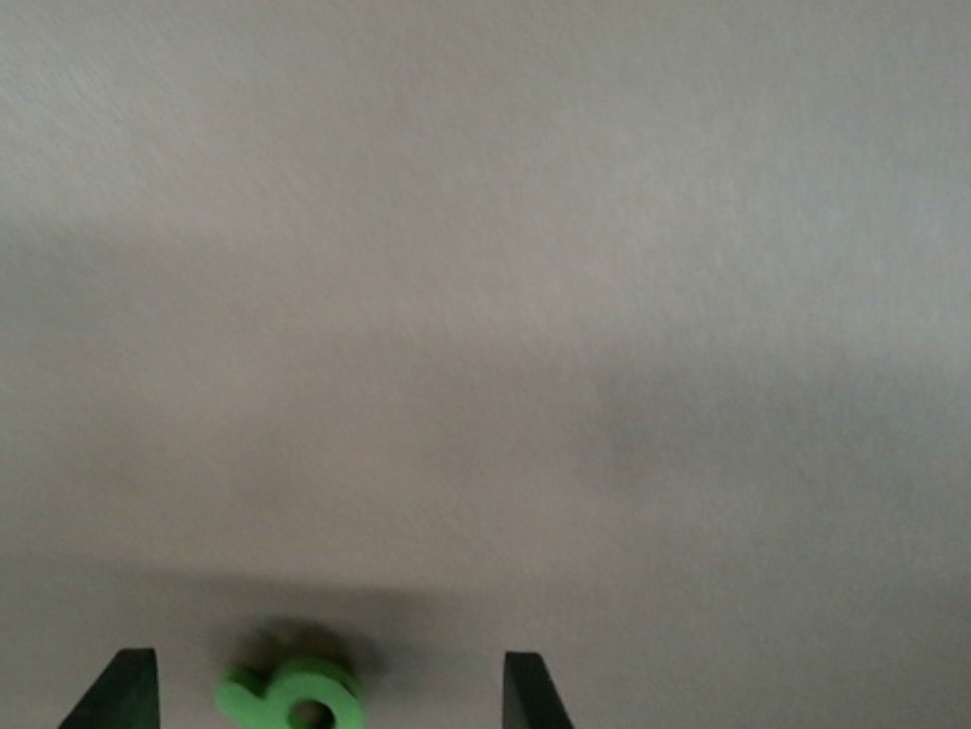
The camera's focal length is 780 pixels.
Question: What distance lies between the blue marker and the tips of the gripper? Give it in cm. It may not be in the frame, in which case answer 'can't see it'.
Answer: can't see it

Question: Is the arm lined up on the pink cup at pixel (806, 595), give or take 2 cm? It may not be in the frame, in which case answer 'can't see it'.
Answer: can't see it

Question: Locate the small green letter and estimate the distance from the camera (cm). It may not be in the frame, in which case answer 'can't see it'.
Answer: (295, 705), 17.7 cm

